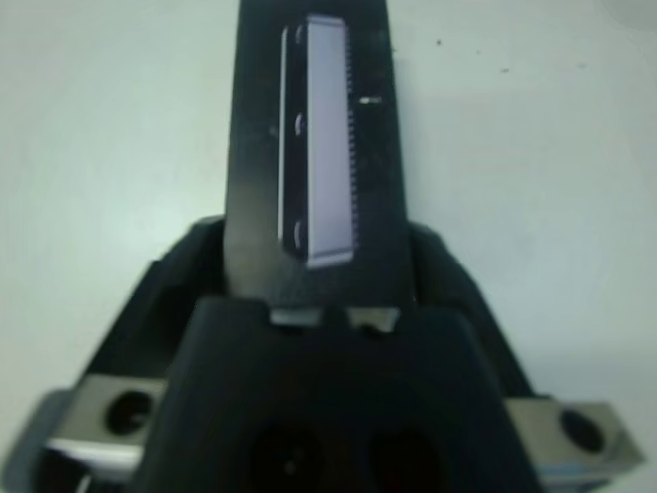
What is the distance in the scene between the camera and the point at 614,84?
0.414 feet

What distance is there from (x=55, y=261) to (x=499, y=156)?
0.18 metres

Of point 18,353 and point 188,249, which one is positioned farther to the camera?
point 18,353

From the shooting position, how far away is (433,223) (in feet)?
0.38

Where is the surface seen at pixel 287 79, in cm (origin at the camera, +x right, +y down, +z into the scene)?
(-0.8, -5.7, 10.3)

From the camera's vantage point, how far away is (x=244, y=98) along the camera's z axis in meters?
0.10

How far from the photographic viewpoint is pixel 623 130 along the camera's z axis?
0.401 feet

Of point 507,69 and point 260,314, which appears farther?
point 507,69

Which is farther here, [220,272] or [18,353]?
[18,353]

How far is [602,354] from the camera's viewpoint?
10.6 centimetres

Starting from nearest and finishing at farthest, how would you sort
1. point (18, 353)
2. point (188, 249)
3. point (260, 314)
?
point (260, 314) < point (188, 249) < point (18, 353)

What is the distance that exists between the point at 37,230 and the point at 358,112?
131 mm

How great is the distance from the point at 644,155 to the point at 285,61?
5.89 inches

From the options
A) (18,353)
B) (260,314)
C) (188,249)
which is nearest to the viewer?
(260,314)

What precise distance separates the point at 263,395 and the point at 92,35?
0.17 meters

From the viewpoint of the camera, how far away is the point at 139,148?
0.12 m

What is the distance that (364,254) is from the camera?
8.8 cm

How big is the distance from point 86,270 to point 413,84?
0.15 m

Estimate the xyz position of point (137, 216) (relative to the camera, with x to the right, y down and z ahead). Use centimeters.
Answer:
(-6.8, -1.3, 11.9)

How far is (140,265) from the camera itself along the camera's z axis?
0.12 m

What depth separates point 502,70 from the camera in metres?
0.13

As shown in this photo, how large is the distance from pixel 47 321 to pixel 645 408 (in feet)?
0.73

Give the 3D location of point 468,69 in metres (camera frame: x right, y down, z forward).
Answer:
(0.067, -0.076, 0.128)
